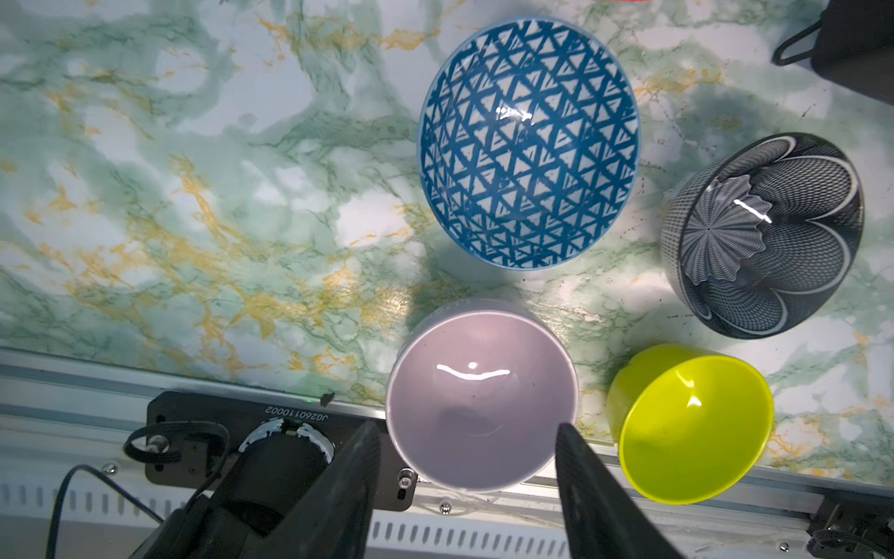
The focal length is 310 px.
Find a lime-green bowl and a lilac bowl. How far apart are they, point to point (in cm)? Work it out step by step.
Lime-green bowl: pixel (691, 426), depth ~ 26.1 cm
Lilac bowl: pixel (482, 368), depth ~ 25.0 cm
Offset in the image plane ~ 18.2 cm
Depth offset = 26.1 - 25.0 = 1.1 cm
Straight-line distance = sqrt(offset in the image plane**2 + depth offset**2) = sqrt(18.2**2 + 1.1**2) = 18.2 cm
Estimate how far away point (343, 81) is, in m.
0.200
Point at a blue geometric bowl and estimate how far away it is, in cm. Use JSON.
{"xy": [531, 144], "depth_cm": 20.6}
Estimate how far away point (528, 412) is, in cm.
22.5
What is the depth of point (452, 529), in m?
0.286
